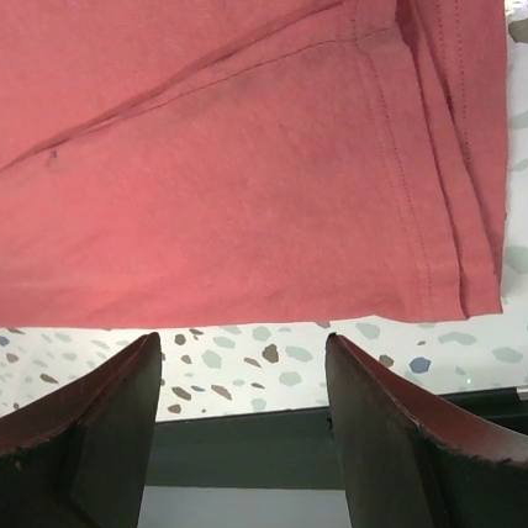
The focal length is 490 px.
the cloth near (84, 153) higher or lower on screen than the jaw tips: higher
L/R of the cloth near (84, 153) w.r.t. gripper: left
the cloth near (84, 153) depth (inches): 10
